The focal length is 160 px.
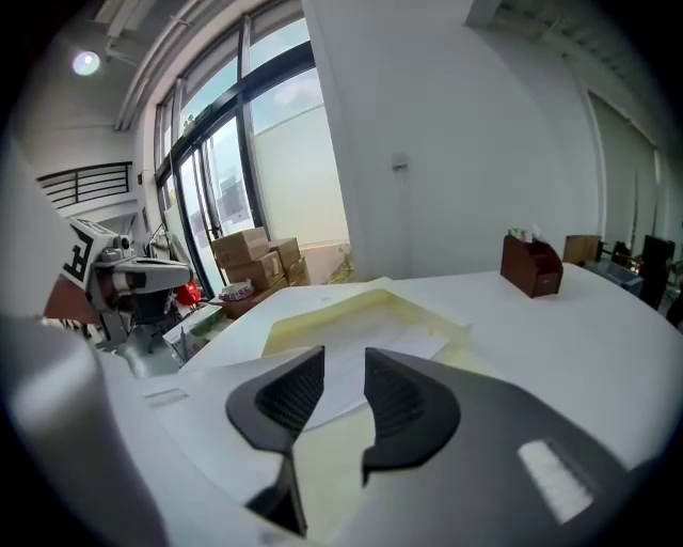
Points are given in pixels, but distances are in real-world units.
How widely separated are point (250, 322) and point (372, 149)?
41.04 inches

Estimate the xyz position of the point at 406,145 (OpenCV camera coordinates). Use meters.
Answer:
(0.353, -0.712, 0.759)

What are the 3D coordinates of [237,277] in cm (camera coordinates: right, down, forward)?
(-62.3, 4.4, 83.6)

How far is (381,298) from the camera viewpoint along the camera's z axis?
0.322 metres

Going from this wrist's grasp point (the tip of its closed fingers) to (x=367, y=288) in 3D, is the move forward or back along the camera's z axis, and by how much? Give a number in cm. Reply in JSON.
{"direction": "forward", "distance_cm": 22.8}

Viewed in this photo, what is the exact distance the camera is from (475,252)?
2.834 ft

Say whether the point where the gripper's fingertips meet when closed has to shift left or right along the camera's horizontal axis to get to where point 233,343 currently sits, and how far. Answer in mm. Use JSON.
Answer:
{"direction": "left", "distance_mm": 260}

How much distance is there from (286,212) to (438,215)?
1.290m

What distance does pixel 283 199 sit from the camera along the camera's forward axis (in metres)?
1.416

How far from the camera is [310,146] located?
117.5cm

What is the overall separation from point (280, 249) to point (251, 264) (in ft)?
0.893

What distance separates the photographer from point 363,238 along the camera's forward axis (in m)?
1.018

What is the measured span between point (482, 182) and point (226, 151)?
246.0 cm

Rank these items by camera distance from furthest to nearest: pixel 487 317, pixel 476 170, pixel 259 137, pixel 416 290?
pixel 259 137
pixel 476 170
pixel 416 290
pixel 487 317

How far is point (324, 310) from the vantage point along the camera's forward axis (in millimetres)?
304

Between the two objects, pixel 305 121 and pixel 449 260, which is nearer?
pixel 449 260

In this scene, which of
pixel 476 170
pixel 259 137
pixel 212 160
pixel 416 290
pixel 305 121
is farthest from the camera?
pixel 212 160

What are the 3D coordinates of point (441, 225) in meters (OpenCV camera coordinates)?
(0.584, -0.264, 0.873)

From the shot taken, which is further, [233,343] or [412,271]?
[412,271]

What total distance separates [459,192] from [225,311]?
1.519 metres

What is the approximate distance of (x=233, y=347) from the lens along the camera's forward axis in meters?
0.305

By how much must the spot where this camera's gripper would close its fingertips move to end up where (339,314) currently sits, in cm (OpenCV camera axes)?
(-0.2, 3.6, 20.5)

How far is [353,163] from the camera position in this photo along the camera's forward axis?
867 millimetres

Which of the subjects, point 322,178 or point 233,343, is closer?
point 233,343

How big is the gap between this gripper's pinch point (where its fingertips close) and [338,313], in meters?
0.207

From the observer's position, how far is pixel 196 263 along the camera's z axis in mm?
2040

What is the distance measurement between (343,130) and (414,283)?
97.2 cm
